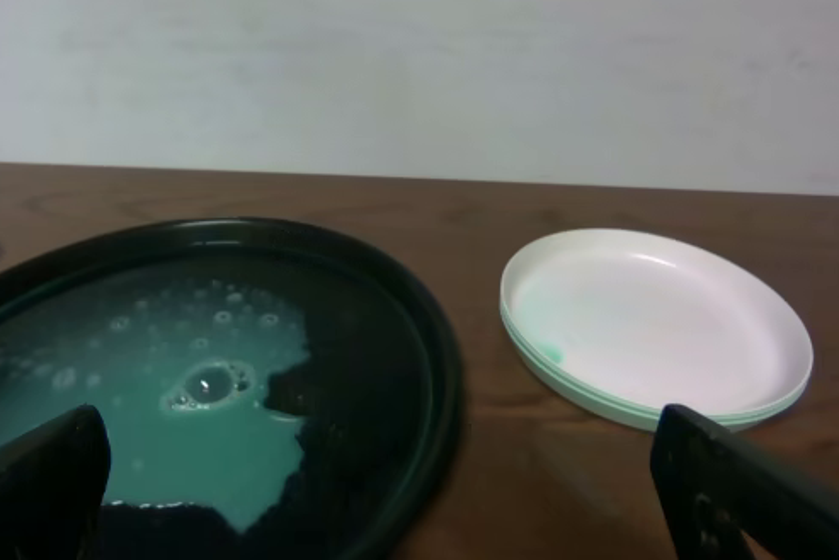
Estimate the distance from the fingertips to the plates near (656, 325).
34.8 centimeters
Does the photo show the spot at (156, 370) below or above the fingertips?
above
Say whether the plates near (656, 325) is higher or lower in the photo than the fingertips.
higher
